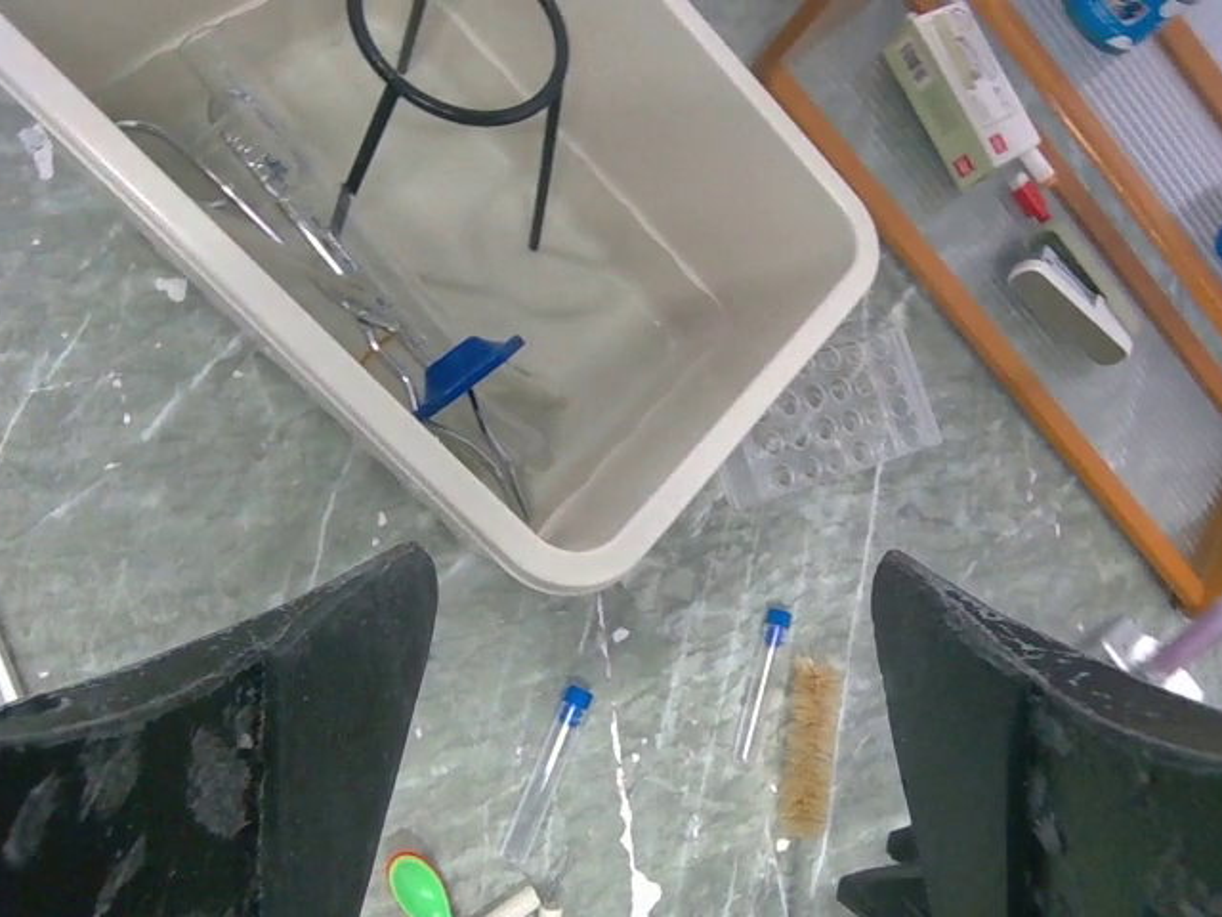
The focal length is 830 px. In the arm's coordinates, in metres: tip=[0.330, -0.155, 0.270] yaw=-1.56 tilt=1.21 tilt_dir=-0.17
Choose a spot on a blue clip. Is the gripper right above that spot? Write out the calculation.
Blue clip: at (472, 369)
Where the gripper would land: (421, 639)
Gap right in the picture ≈ -0.002 m
Gap up in the picture ≈ 0.104 m
Picture right, in the arm's axes = (cos(yaw), sin(yaw)) = (cos(-1.56), sin(-1.56)) = (0.011, -1.000)
Picture up, in the arm's axes = (-sin(yaw), cos(yaw)) = (1.000, 0.011)
Move = gap right × picture right + gap up × picture up = -0.002 × (0.011, -1.000) + 0.104 × (1.000, 0.011) = (0.104, 0.003) m
New position = tip + move = (0.330, -0.155) + (0.104, 0.003) = (0.434, -0.152) m
Distance to move = √(0.104² + 0.003²) = 0.104 m
Lined up (within 0.02 m)? 0.104 ≥ 0.02, so no
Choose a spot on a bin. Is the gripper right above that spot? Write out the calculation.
Bin: at (797, 325)
Where the gripper would land: (421, 639)
Gap right in the picture ≈ 0.111 m
Gap up in the picture ≈ 0.120 m
Picture right, in the arm's axes = (cos(yaw), sin(yaw)) = (cos(-1.56), sin(-1.56)) = (0.011, -1.000)
Picture up, in the arm's axes = (-sin(yaw), cos(yaw)) = (1.000, 0.011)
Move = gap right × picture right + gap up × picture up = 0.111 × (0.011, -1.000) + 0.120 × (1.000, 0.011) = (0.121, -0.110) m
New position = tip + move = (0.330, -0.155) + (0.121, -0.110) = (0.451, -0.265) m
Distance to move = √(0.121² + (-0.110)²) = 0.164 m
Lined up (within 0.02 m)? 0.164 ≥ 0.02, so no
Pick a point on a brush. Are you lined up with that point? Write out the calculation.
Brush: at (810, 747)
Where the gripper would land: (421, 639)
Gap right in the picture ≈ 0.210 m
Gap up in the picture ≈ -0.049 m
Picture right, in the arm's axes = (cos(yaw), sin(yaw)) = (cos(-1.56), sin(-1.56)) = (0.011, -1.000)
Picture up, in the arm's axes = (-sin(yaw), cos(yaw)) = (1.000, 0.011)
Move = gap right × picture right + gap up × picture up = 0.210 × (0.011, -1.000) + (-0.049) × (1.000, 0.011) = (-0.047, -0.211) m
New position = tip + move = (0.330, -0.155) + (-0.047, -0.211) = (0.283, -0.366) m
Distance to move = √((-0.047)² + (-0.211)²) = 0.216 m
Lined up (within 0.02 m)? 0.216 ≥ 0.02, so no
